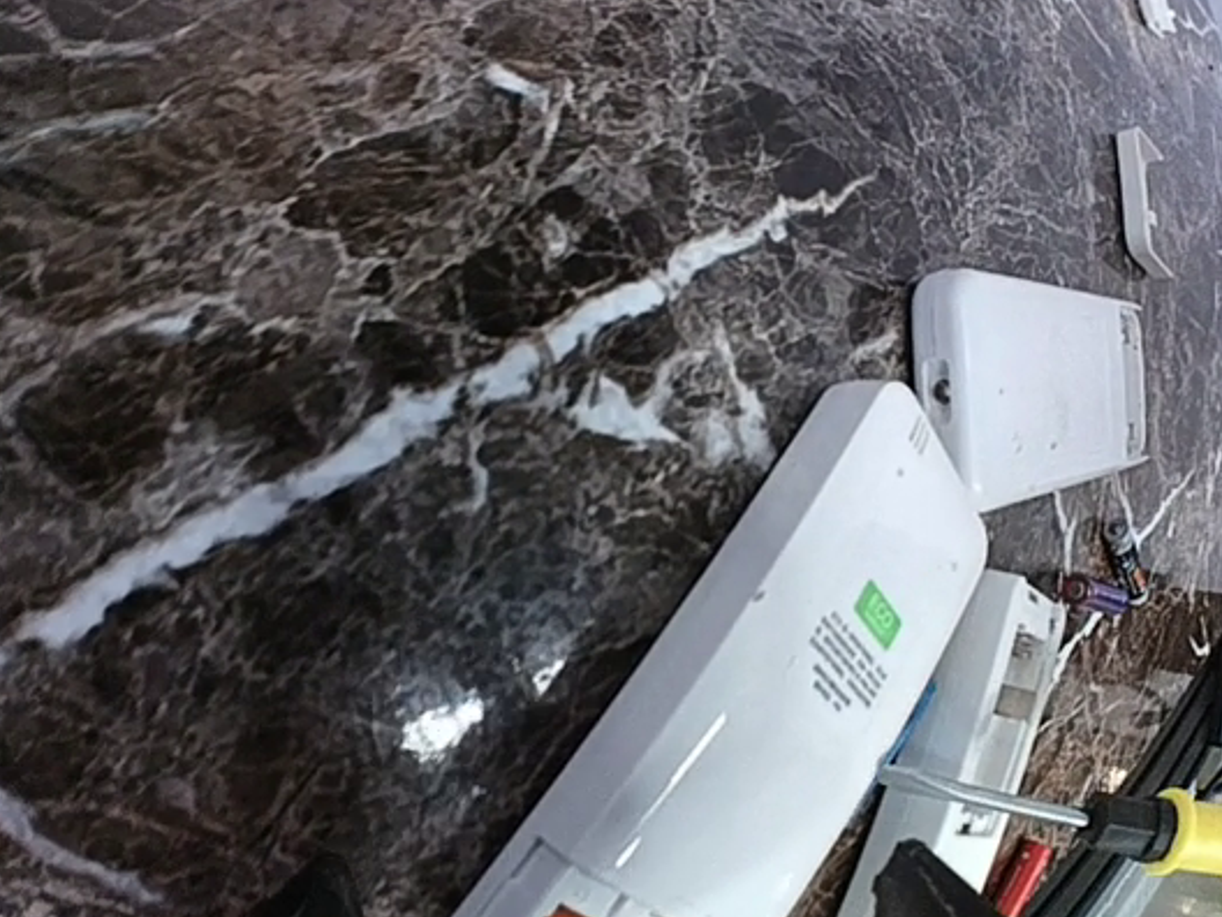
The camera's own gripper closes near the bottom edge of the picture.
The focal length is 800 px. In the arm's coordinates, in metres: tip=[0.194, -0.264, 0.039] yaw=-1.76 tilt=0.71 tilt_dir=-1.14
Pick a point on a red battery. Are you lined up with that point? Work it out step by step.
Red battery: at (1031, 857)
Spot straight below the gripper: (557, 848)
Offset right in the picture ≈ 0.176 m
Offset up in the picture ≈ -0.076 m
Picture right, in the arm's axes = (cos(yaw), sin(yaw)) = (cos(-1.76), sin(-1.76)) = (-0.188, -0.982)
Picture up, in the arm's axes = (-sin(yaw), cos(yaw)) = (0.982, -0.188)
Move = offset right × picture right + offset up × picture up = 0.176 × (-0.188, -0.982) + (-0.076) × (0.982, -0.188) = (-0.108, -0.159) m
Target = tip + move = (0.194, -0.264) + (-0.108, -0.159) = (0.086, -0.423) m
Distance to move = √((-0.108)² + (-0.159)²) = 0.192 m
Lined up (within 0.02 m)? 0.192 ≥ 0.02, so no
